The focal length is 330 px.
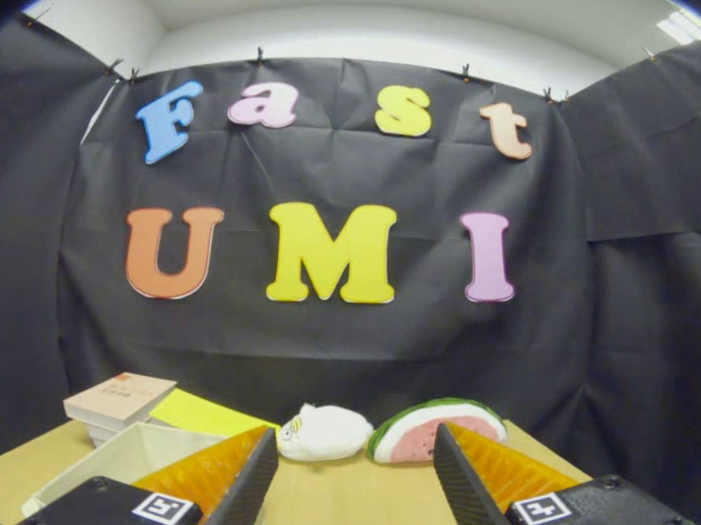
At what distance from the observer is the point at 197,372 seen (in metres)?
0.768

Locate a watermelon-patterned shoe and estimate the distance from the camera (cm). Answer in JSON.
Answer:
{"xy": [427, 427], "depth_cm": 51.1}

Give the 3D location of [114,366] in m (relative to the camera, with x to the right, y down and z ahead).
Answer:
(-0.736, 0.339, 0.758)

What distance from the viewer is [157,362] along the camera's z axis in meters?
0.770

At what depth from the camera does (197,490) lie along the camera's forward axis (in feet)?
0.235

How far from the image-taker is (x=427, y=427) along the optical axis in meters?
0.511

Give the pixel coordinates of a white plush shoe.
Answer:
(323, 432)

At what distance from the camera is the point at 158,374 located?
76.8cm

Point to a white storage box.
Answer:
(132,458)

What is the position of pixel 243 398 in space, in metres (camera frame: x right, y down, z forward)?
(-0.286, 0.406, 0.760)

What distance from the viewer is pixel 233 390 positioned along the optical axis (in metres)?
0.763

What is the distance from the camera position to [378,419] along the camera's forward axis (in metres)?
0.759

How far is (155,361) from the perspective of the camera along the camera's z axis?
0.770m
